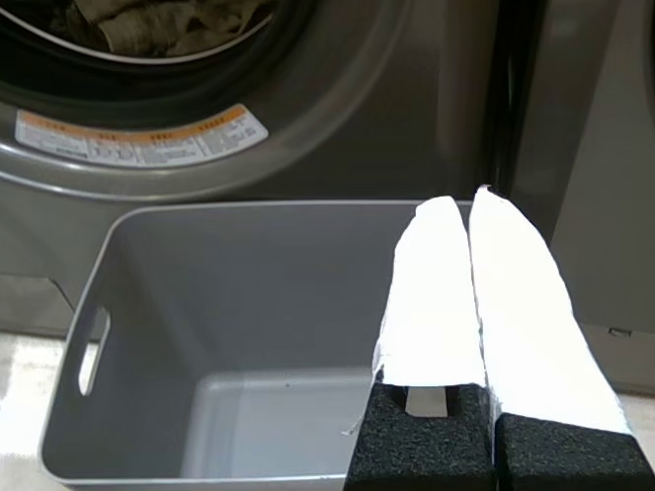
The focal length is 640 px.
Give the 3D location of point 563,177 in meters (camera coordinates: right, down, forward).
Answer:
(0.208, -0.061, 0.541)

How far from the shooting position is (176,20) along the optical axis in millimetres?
719

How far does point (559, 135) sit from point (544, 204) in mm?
79

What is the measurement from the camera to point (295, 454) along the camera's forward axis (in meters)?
0.762

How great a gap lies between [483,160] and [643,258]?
0.591 feet

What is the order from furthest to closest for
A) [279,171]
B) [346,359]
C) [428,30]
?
[346,359] > [279,171] > [428,30]

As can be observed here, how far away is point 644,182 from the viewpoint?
0.513 meters

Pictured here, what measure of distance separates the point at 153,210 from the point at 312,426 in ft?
1.085

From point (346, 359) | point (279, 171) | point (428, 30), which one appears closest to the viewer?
point (428, 30)

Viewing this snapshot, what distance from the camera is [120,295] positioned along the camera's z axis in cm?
62.0

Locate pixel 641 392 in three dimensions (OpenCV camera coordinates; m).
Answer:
(0.397, 0.186, 0.764)

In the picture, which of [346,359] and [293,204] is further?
[346,359]

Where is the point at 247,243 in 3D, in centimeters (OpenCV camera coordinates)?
(-7.7, -0.3, 65.2)

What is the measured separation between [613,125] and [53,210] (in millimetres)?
536

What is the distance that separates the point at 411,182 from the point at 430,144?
47mm

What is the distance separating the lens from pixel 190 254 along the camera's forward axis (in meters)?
0.664

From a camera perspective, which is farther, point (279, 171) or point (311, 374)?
point (311, 374)

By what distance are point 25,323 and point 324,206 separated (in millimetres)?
476

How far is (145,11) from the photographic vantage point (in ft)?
2.333

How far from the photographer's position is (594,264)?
1.979 ft

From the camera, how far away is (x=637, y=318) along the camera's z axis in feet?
2.109

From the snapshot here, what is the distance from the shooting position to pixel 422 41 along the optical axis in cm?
48.5
